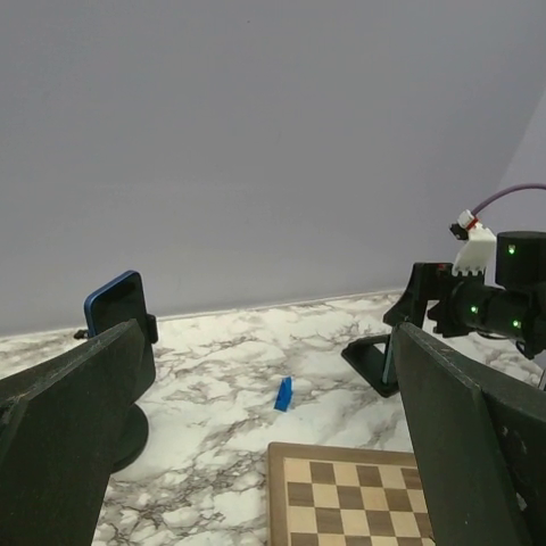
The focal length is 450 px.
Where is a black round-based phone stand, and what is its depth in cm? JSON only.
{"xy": [134, 438], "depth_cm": 55.1}
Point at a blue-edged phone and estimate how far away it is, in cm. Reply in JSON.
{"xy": [116, 302], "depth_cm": 42.0}
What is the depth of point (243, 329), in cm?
78.7
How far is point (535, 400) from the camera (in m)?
0.082
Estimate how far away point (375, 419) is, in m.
0.676
